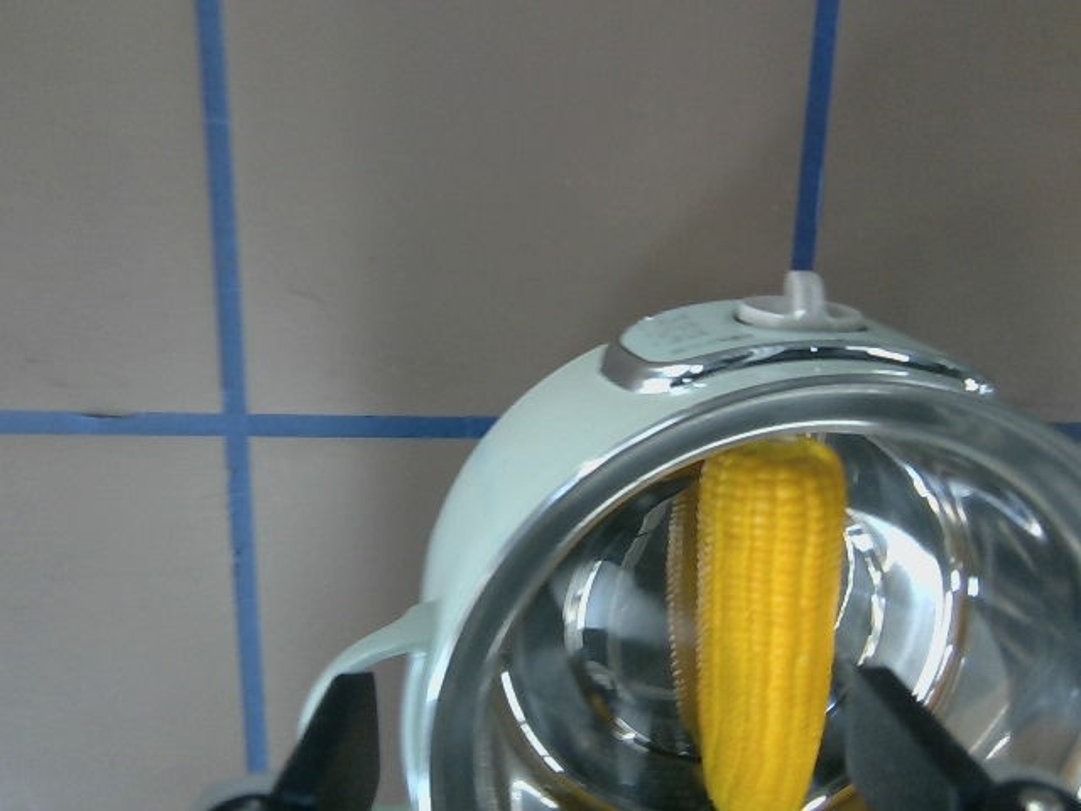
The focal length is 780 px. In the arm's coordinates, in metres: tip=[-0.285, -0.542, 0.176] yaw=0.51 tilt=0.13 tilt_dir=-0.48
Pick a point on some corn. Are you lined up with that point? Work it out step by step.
Corn: at (771, 494)
Going straight down, the gripper lands at: (543, 454)
Offset right in the image ≈ 0.063 m
Offset up in the image ≈ 0.013 m, ignoring height (the point only appears below the landing spot because of the viewpoint)
Image right, in the arm's axes = (cos(yaw), sin(yaw)) = (cos(0.51), sin(0.51)) = (0.873, 0.488)
Image up, in the arm's axes = (-sin(yaw), cos(yaw)) = (-0.488, 0.873)
Move = offset right × image right + offset up × image up = 0.063 × (0.873, 0.488) + 0.013 × (-0.488, 0.873) = (0.049, 0.042) m
Target = tip + move = (-0.285, -0.542) + (0.049, 0.042) = (-0.236, -0.500) m
Distance to move = √(0.049² + 0.042²) = 0.065 m
Lined up (within 0.02 m)? 0.065 ≥ 0.02, so no
